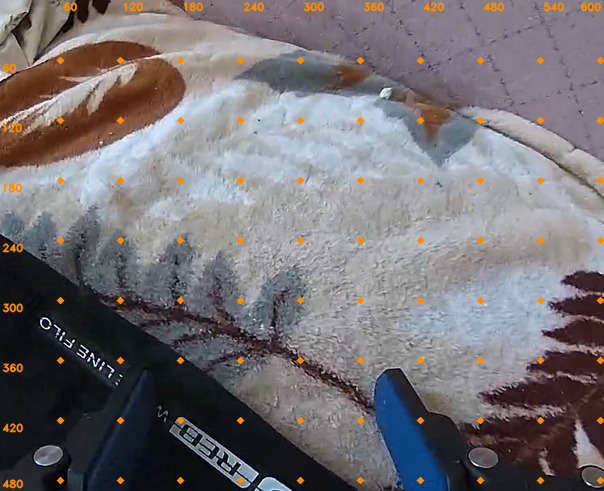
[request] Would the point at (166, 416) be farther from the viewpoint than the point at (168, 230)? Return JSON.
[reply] {"result": false}
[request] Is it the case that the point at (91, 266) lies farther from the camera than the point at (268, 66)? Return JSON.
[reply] {"result": false}
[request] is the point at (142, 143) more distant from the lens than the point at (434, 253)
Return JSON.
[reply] {"result": true}
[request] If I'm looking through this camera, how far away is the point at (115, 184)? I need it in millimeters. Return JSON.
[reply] {"result_mm": 158}
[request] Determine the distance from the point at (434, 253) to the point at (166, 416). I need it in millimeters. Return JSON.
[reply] {"result_mm": 107}
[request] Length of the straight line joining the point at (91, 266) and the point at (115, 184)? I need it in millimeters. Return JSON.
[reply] {"result_mm": 38}
